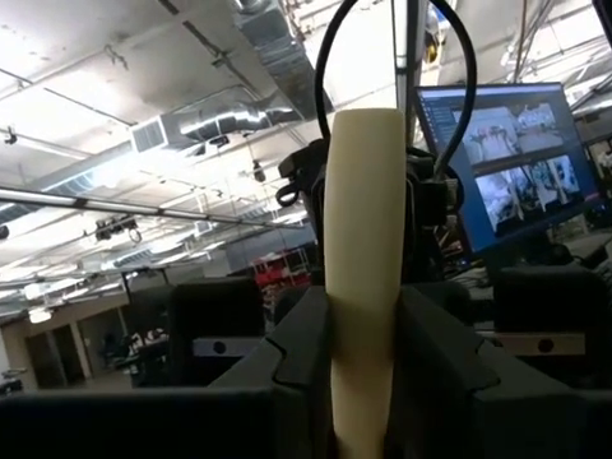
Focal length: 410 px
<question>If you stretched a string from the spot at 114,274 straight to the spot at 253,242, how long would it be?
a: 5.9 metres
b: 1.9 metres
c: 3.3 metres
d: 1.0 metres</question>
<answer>b: 1.9 metres</answer>
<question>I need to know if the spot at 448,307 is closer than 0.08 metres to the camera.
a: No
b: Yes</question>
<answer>a: No</answer>
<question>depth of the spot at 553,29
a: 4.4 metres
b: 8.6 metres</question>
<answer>a: 4.4 metres</answer>
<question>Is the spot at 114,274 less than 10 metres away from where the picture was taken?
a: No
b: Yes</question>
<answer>b: Yes</answer>
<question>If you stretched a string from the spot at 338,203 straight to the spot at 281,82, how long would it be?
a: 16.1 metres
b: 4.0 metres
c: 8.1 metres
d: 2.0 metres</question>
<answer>b: 4.0 metres</answer>
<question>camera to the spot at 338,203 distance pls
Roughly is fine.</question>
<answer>0.1 metres</answer>
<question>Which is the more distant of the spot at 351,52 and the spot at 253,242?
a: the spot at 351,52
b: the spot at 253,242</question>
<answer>b: the spot at 253,242</answer>
